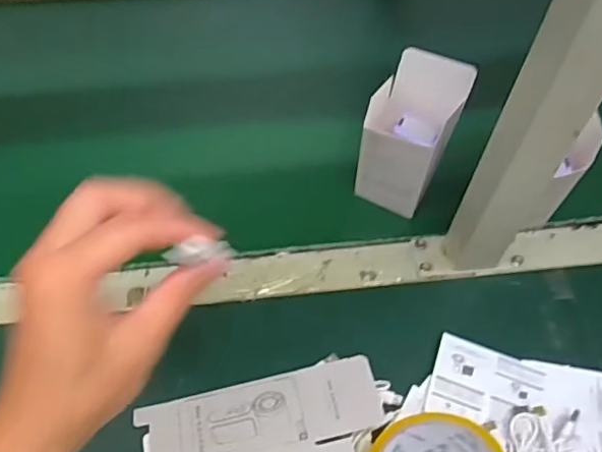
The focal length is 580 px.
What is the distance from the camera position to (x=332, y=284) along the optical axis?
20.51 inches

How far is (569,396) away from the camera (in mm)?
460

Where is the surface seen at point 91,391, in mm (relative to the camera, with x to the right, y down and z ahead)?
(-102, 81, 274)

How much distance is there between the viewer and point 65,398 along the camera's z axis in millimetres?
269

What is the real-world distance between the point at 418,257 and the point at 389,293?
0.045 m

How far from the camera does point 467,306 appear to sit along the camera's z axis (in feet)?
1.678

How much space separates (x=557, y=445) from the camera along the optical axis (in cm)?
42.7

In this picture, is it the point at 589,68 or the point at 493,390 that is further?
the point at 493,390

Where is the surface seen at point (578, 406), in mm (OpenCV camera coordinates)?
(218, 144, 455)

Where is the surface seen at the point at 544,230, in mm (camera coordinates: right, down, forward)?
(230, 6, 557)

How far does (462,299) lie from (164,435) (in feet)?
0.909

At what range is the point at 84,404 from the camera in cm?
27.4

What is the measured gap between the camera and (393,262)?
0.530 m

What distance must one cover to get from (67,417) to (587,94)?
340 millimetres

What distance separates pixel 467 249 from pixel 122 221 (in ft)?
1.011

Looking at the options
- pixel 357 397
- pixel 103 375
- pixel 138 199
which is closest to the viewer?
pixel 103 375

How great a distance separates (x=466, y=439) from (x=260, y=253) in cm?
24.1

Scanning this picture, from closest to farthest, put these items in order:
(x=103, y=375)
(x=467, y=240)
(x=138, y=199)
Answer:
1. (x=103, y=375)
2. (x=138, y=199)
3. (x=467, y=240)

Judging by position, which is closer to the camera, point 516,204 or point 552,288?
point 516,204

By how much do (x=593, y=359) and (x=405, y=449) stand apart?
185 mm

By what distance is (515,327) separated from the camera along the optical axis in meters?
0.501

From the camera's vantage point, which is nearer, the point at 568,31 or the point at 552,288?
the point at 568,31

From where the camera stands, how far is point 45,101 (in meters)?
0.610
